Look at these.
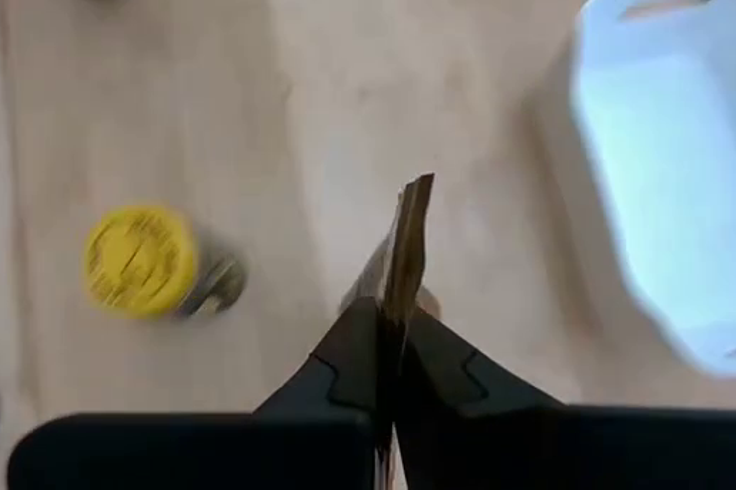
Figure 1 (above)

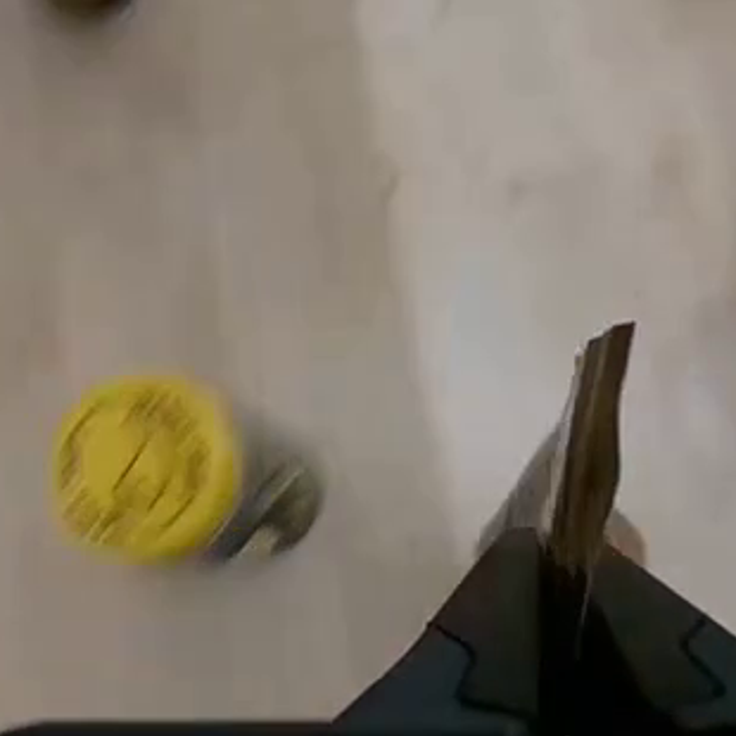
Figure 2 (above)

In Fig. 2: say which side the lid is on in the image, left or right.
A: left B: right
A

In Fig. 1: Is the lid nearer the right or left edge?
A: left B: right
A

